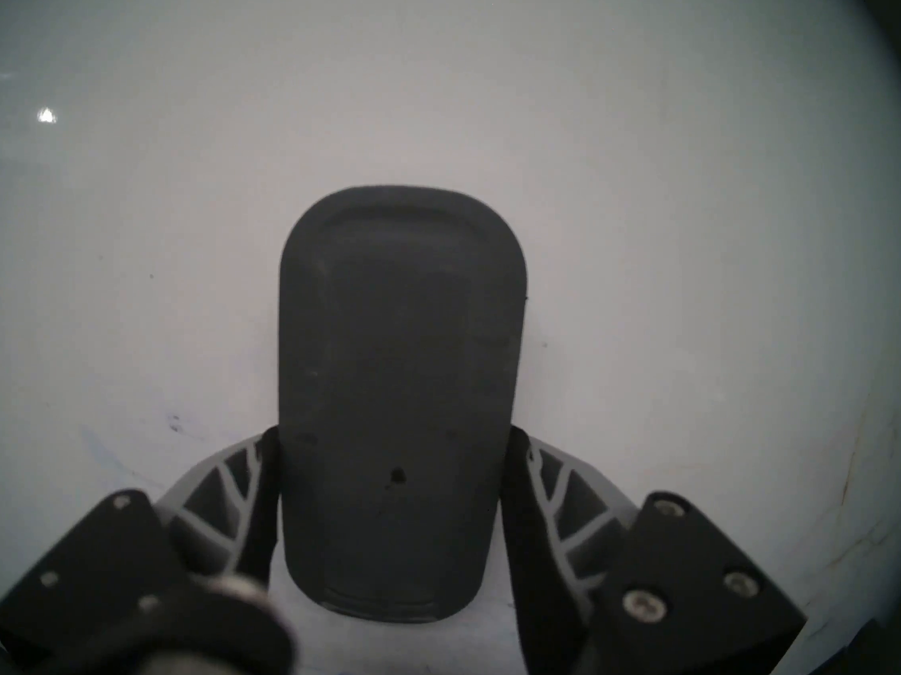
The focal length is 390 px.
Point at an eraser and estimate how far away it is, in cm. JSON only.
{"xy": [402, 397], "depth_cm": 9.1}
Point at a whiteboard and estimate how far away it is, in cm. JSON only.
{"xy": [664, 215], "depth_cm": 9.9}
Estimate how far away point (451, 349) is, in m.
0.09
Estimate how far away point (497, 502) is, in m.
0.11
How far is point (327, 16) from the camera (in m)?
0.10
